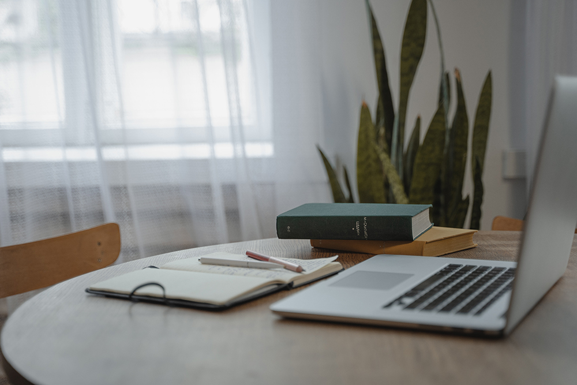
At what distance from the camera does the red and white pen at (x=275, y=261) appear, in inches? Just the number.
37
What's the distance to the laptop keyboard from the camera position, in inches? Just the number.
31
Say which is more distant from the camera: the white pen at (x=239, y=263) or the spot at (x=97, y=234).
spot at (x=97, y=234)
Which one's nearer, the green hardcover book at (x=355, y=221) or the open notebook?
open notebook
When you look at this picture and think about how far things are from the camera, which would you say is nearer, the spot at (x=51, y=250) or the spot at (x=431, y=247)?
spot at (x=431, y=247)
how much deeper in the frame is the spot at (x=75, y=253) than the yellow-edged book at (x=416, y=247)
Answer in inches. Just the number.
10
